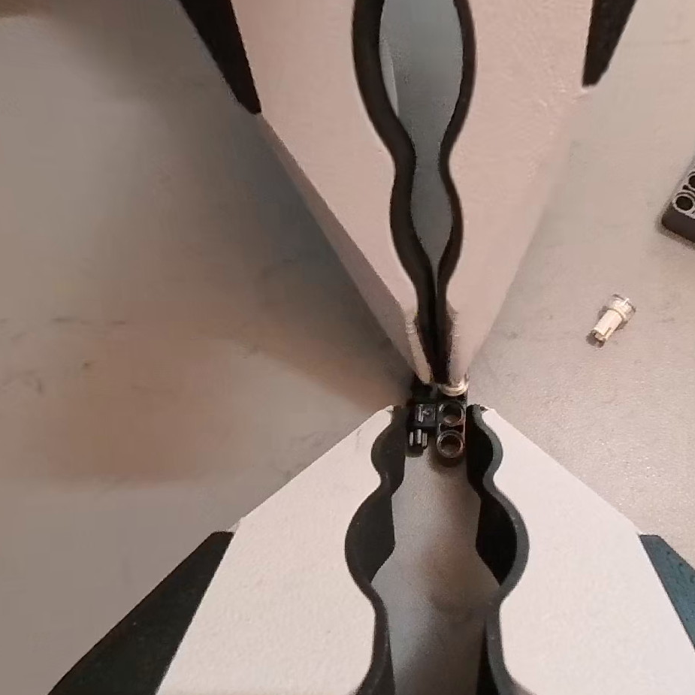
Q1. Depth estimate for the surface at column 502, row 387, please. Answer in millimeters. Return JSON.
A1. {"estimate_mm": 155}

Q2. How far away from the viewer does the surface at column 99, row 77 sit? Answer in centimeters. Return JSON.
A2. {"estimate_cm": 22.1}

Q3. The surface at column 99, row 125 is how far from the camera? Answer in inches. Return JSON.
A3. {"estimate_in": 8.4}

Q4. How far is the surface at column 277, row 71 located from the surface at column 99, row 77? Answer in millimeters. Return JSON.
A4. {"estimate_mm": 126}

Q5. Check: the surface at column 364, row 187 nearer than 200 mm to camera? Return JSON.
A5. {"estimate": true}

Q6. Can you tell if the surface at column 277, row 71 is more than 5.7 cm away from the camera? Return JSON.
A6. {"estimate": true}

